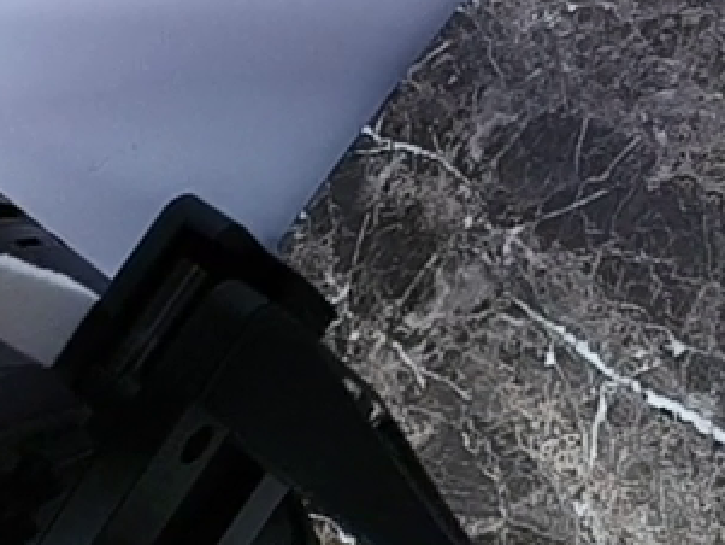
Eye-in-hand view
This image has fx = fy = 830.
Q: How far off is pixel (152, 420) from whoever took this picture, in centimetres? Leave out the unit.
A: 13.0
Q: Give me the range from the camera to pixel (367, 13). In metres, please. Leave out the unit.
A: 0.638
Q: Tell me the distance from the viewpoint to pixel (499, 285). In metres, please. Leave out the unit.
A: 0.448
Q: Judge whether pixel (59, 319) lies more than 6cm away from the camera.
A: Yes.
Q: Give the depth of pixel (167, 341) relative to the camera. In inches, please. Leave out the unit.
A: 5.5
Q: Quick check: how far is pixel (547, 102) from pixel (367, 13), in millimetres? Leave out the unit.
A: 213
